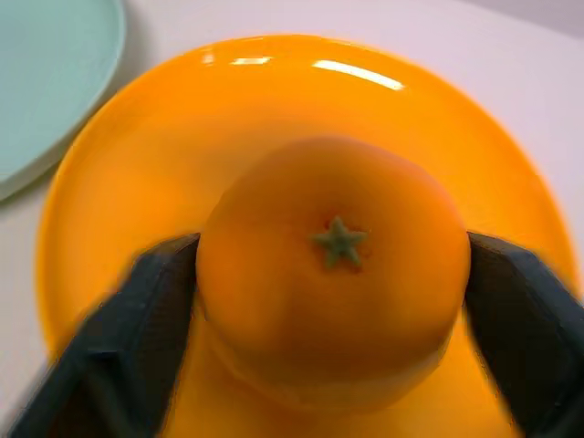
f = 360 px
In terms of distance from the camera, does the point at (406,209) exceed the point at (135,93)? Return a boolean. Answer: False
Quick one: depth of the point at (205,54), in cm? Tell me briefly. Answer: The point at (205,54) sits 18 cm from the camera.
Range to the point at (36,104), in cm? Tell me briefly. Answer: The distance from the camera to the point at (36,104) is 16 cm.
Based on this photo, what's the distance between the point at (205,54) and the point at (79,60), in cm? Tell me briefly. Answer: From the point at (205,54) to the point at (79,60) it is 6 cm.
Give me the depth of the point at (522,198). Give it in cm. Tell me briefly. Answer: The distance from the camera to the point at (522,198) is 16 cm.
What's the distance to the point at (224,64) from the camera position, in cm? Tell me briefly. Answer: The camera sees the point at (224,64) at a depth of 18 cm.
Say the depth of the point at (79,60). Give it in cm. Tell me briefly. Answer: The camera sees the point at (79,60) at a depth of 18 cm.
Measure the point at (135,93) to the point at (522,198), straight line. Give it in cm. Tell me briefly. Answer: The distance separating the point at (135,93) and the point at (522,198) is roughly 18 cm.
